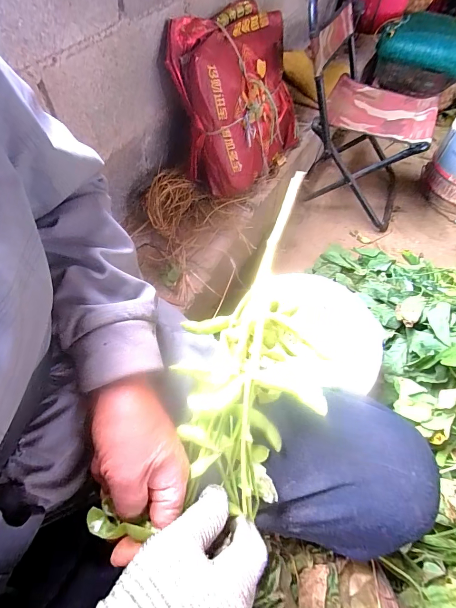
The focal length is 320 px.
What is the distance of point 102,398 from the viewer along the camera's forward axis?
0.770ft

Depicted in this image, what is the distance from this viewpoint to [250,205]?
2.804 feet

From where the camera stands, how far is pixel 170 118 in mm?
725

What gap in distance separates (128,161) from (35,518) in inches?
27.61

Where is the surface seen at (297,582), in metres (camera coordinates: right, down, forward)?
(0.070, 0.289, 0.362)

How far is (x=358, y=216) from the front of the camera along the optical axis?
3.723 feet

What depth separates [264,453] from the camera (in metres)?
0.295

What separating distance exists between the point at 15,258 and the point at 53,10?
493 millimetres

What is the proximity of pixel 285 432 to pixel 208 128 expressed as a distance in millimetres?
664

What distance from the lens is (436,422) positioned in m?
0.595

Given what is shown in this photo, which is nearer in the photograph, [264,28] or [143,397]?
[143,397]

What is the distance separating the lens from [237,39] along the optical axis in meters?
0.747

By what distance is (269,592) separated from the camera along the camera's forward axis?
31.5 centimetres

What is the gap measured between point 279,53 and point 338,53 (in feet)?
3.072

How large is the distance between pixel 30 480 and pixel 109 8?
0.685 metres

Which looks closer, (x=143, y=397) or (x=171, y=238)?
(x=143, y=397)

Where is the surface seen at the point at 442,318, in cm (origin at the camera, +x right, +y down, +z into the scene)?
(39.4, 2.3, 63.1)

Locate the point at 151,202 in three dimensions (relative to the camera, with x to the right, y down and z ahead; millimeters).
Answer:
(-181, -238, 727)

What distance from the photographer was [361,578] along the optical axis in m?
0.369

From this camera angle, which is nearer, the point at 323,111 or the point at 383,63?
the point at 323,111

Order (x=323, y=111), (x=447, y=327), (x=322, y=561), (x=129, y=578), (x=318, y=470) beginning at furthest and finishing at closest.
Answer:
(x=323, y=111) → (x=447, y=327) → (x=322, y=561) → (x=318, y=470) → (x=129, y=578)

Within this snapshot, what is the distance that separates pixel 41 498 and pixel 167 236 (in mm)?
596

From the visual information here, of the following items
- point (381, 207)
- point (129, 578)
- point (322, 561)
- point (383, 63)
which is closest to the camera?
point (129, 578)
